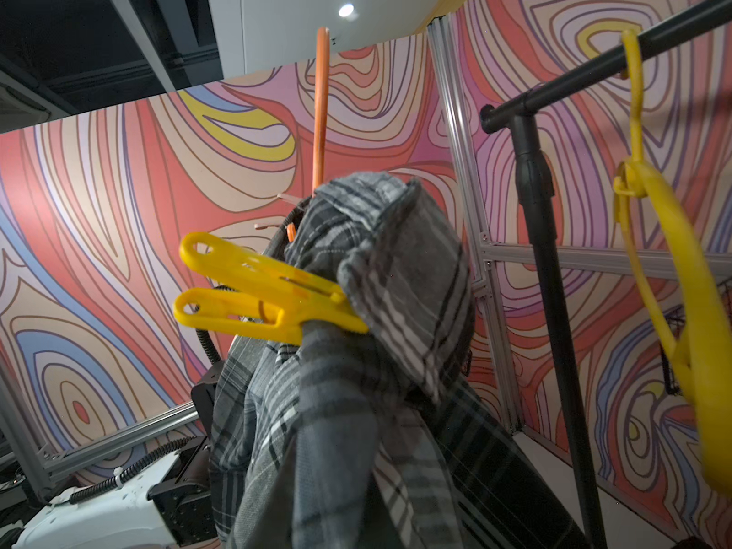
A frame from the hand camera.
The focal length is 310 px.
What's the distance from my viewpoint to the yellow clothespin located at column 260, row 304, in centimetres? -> about 9.1 centimetres
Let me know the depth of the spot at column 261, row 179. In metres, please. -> about 0.612 metres
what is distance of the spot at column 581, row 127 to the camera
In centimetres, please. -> about 55.8 centimetres
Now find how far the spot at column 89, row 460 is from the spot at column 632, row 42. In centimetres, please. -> about 91.9 centimetres
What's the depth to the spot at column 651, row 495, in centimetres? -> about 64.2 centimetres
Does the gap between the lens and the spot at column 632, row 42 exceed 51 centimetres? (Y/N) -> N
